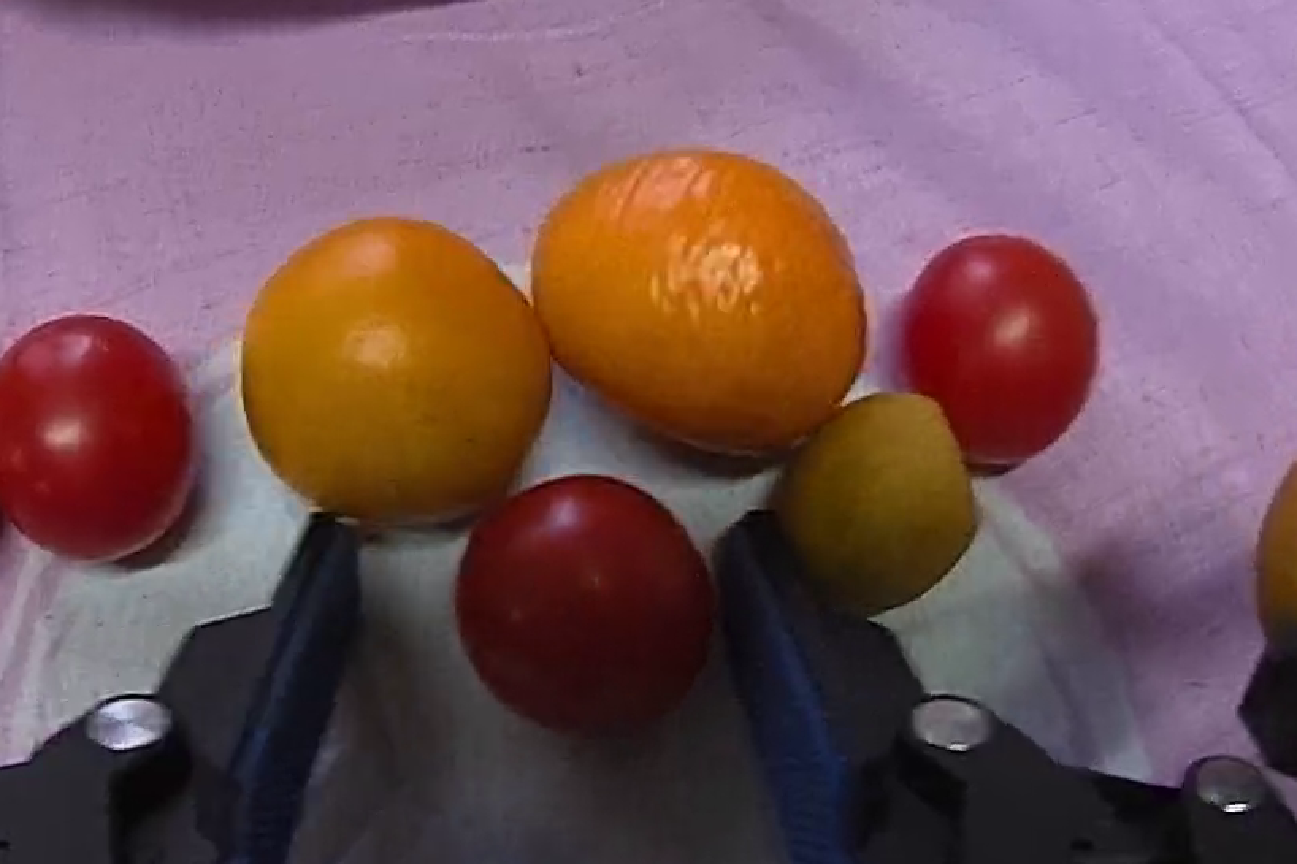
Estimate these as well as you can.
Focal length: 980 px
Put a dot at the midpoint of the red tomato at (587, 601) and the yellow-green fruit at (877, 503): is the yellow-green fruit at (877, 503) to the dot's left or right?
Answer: right
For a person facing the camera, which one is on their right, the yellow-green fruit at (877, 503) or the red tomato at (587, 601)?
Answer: the red tomato
